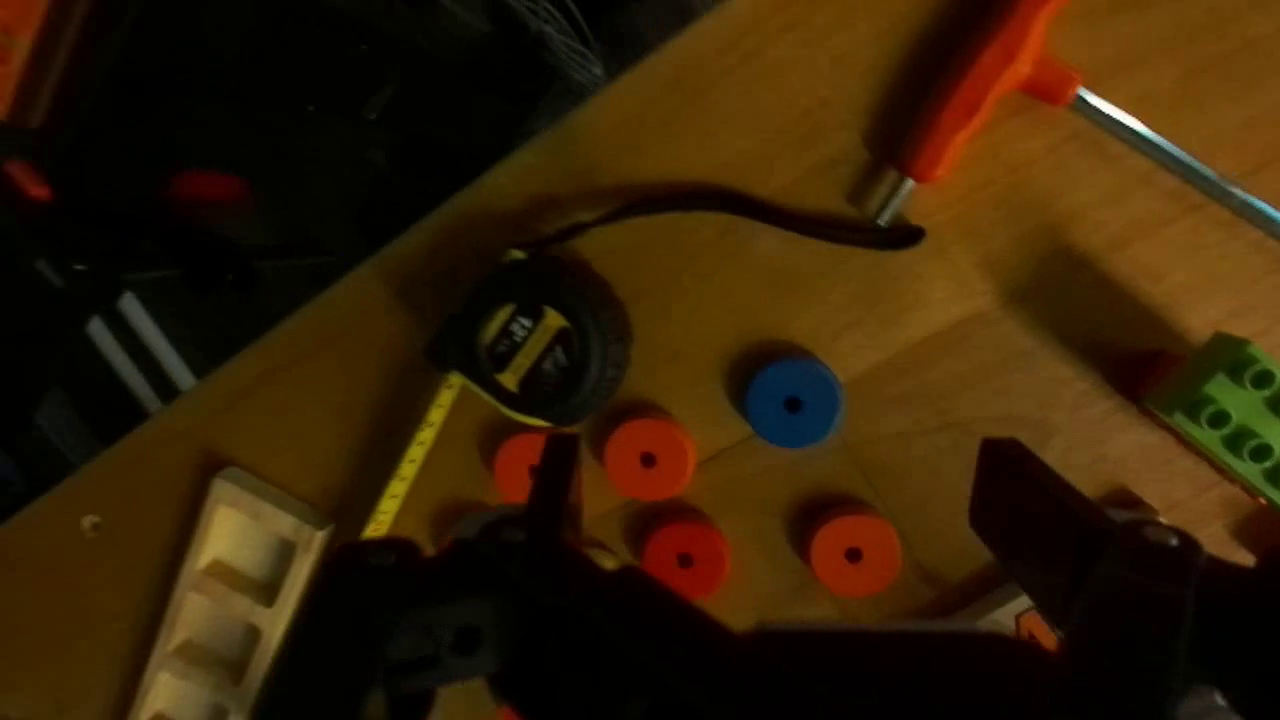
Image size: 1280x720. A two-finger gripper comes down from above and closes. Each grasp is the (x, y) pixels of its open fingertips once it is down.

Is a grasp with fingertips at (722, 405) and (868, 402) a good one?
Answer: Yes

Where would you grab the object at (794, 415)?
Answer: [[719, 412], [872, 385]]

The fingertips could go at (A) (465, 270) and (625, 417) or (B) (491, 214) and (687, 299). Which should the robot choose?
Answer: A

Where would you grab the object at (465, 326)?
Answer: [[485, 240], [611, 424]]

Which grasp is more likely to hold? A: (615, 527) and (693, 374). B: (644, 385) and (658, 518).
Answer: A

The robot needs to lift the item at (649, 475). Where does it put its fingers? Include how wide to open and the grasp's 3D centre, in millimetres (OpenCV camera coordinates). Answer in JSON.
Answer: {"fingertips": [[582, 446], [721, 461]], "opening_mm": 59, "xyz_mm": [3, 38, 308]}

